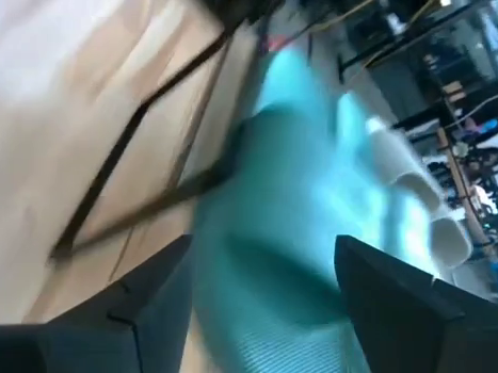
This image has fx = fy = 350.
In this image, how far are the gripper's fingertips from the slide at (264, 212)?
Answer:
About 3.8 cm.
